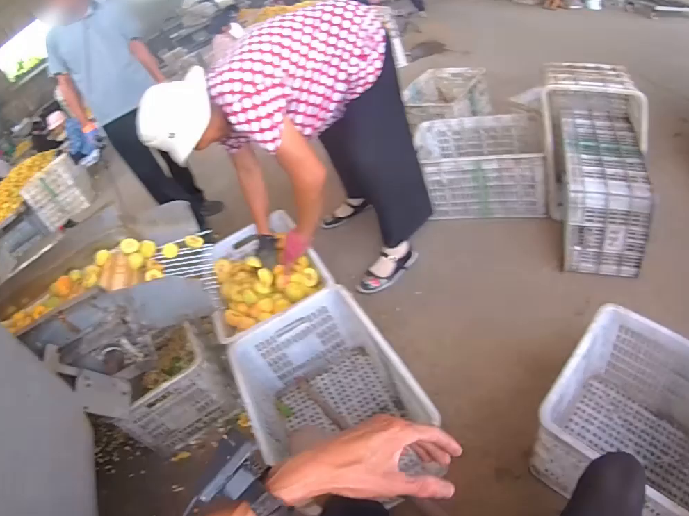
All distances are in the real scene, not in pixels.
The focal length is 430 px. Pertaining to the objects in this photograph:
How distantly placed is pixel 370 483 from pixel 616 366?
3.004 feet

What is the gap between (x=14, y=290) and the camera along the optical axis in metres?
1.18

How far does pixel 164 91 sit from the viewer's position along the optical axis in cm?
103.9

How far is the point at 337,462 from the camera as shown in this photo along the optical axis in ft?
1.08

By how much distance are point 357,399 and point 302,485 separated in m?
0.90

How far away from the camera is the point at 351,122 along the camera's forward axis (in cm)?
148.8

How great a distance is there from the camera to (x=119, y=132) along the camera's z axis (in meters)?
1.78

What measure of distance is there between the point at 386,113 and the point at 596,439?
1.14m

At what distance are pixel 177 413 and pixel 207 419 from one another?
10.8 centimetres

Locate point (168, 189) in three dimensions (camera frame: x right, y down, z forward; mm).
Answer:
(-929, -388, 2139)

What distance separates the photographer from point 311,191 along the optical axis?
47.81 inches

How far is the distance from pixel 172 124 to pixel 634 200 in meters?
1.27

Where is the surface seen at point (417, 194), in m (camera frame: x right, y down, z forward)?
(0.257, -0.224, 1.478)

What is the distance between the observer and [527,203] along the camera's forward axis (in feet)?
4.79

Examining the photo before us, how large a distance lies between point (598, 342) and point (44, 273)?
1.69 metres

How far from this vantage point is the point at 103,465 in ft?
3.86

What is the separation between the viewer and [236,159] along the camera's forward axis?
4.410 feet

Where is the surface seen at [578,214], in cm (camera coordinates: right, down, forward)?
(66.9, -14.2, 108.4)
